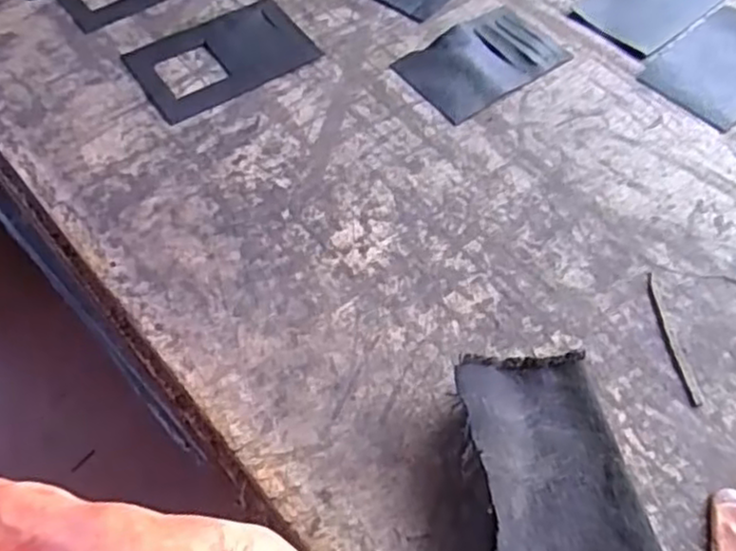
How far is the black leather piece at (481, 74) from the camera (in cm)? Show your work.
Opposite edges: (391, 68), (570, 57)
Real size: about 14.1 cm
Size in pixels = sqrt((570 - 391)^2 + (68 - 57)^2) = 179 px
Focal length: about 720 px
Depth = focal length * real size / size in pixels = 720 * 14.1 / 179 = 56.7 cm
